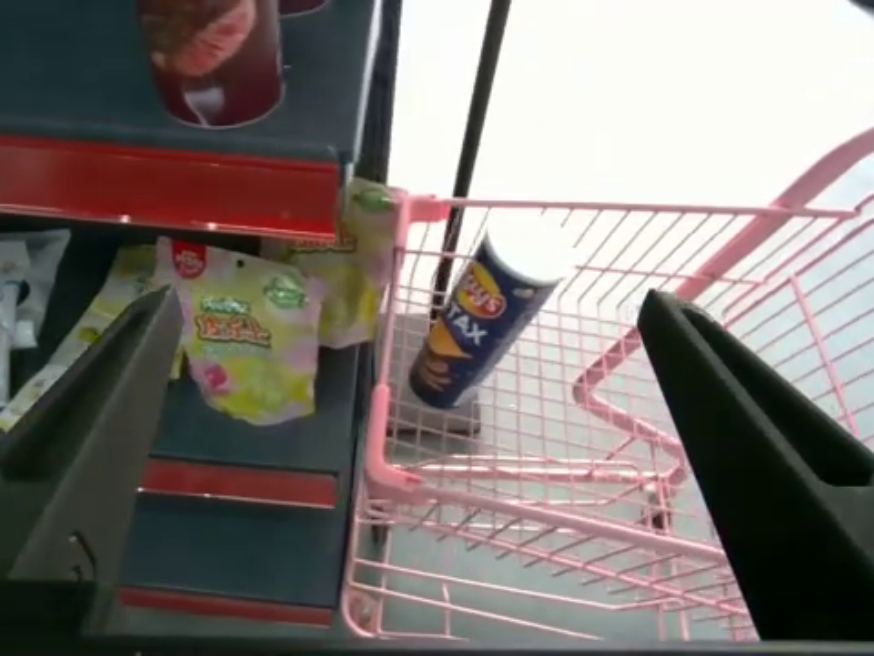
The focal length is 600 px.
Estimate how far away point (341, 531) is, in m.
0.988
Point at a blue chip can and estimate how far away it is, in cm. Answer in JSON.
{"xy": [519, 265], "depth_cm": 41.9}
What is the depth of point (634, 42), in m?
2.305
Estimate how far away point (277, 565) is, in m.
0.959
